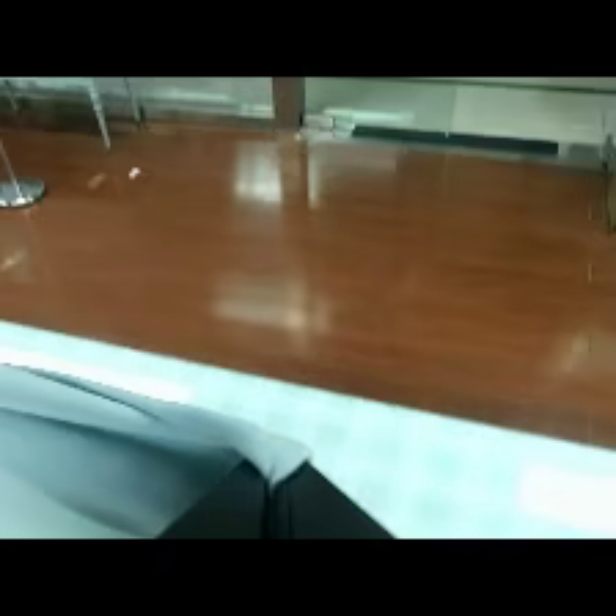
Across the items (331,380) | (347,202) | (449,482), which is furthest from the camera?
(347,202)

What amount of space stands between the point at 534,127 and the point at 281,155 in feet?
2.118

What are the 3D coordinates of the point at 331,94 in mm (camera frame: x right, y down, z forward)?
(177, -684, 1743)

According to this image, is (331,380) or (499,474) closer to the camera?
(499,474)

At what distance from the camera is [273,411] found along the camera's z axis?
827 millimetres

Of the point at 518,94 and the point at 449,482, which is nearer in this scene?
the point at 449,482

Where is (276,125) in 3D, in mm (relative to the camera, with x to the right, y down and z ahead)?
(26, -626, 1817)

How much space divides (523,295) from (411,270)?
0.726ft

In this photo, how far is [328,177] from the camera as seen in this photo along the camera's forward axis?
5.201ft

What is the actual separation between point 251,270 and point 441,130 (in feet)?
2.441

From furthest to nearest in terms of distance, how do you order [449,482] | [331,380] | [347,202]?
[347,202]
[331,380]
[449,482]

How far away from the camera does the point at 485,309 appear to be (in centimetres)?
119.4

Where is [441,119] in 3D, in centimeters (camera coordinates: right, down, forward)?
(46.2, -59.3, 167.9)

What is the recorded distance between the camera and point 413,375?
1080 mm

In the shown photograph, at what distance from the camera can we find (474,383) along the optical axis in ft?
3.468

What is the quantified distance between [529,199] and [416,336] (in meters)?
0.552

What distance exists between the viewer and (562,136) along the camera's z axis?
1.590m

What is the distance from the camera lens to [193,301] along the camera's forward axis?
1269mm

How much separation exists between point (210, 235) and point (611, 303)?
831mm

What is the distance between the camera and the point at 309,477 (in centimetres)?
16.9

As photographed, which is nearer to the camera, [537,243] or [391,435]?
[391,435]

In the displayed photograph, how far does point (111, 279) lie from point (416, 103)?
948mm

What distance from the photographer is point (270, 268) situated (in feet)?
4.374
